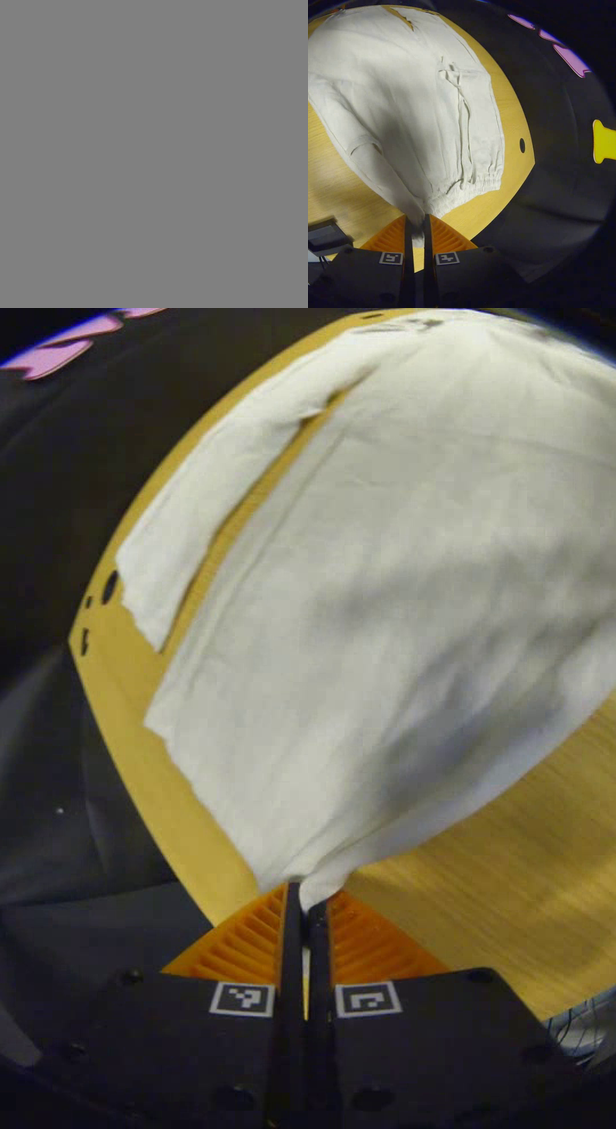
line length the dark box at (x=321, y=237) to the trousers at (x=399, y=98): 24.0 centimetres
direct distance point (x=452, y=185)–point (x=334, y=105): 20.8 centimetres
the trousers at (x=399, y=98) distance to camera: 16.2 centimetres
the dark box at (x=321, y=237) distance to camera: 6.5 centimetres
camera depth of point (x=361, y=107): 12.1 centimetres
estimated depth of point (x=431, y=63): 21.0 centimetres
